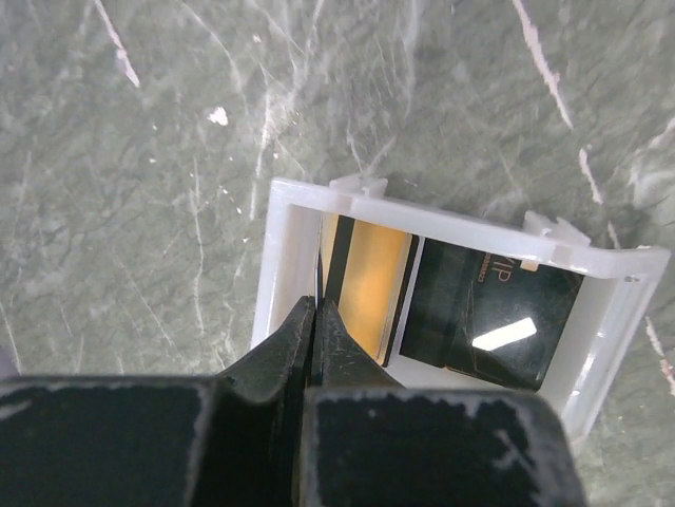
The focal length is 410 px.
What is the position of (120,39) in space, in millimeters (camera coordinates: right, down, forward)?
(-146, -146, 276)

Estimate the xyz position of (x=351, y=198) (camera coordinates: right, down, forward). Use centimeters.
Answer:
(0.7, -2.5, 17.8)

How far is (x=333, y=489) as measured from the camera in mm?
29

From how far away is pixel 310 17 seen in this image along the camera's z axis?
0.778 feet

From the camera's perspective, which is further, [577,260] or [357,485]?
[577,260]

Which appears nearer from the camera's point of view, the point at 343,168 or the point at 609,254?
the point at 609,254

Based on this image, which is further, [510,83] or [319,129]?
[319,129]

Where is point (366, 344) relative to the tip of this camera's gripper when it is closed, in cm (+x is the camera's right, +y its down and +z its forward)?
(1.7, 3.5, 10.2)

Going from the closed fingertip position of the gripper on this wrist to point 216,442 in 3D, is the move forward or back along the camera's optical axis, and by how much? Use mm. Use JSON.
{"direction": "back", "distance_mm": 112}

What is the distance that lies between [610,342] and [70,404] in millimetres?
224

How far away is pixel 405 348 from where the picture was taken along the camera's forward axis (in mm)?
256

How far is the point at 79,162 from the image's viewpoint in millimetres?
312

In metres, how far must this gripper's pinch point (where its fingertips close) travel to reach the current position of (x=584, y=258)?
0.10

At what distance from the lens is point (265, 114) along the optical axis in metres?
0.26

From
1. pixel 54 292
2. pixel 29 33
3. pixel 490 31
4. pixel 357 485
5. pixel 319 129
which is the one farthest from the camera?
pixel 54 292

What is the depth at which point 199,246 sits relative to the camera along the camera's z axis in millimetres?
300

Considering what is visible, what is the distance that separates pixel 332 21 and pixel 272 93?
0.05 metres

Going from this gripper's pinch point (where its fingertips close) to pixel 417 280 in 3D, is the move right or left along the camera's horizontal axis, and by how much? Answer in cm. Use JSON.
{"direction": "right", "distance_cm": 4.6}

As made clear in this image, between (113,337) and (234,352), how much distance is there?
11.7 centimetres

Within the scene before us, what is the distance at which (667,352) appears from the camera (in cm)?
22.7

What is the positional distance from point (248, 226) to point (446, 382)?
0.16 metres

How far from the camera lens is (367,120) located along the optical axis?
24.3 cm

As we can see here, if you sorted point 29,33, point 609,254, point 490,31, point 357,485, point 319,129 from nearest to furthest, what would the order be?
point 357,485 → point 609,254 → point 490,31 → point 319,129 → point 29,33

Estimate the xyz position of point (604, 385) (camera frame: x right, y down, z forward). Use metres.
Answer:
(0.136, 0.065, 0.207)

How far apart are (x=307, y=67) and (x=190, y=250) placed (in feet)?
0.50

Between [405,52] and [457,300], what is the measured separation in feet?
0.47

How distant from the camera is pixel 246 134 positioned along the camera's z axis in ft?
0.88
